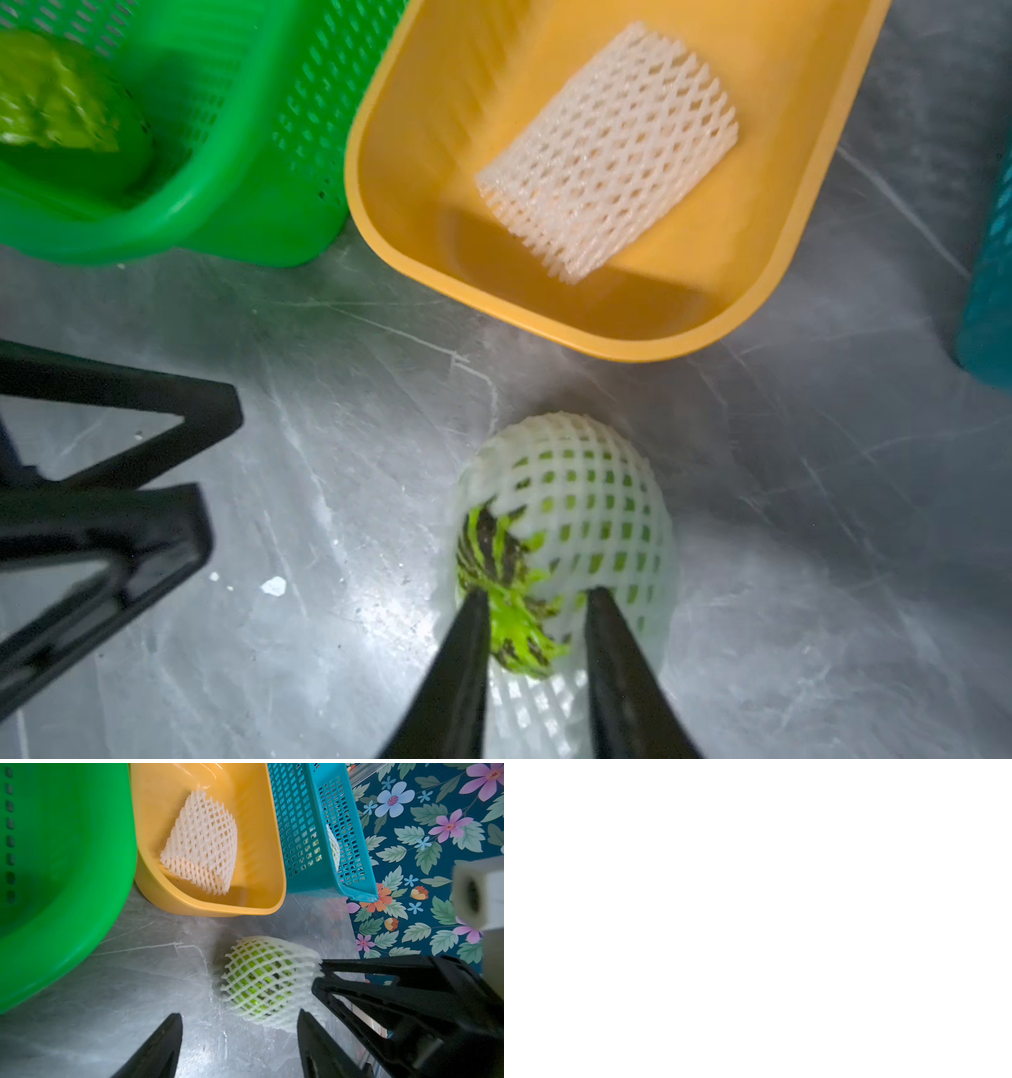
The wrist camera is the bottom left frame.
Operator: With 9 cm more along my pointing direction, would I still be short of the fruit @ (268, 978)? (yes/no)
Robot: No
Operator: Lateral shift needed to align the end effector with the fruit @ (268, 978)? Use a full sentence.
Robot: The lateral offset of the fruit @ (268, 978) from the gripper fingertips is 2.4 cm right.
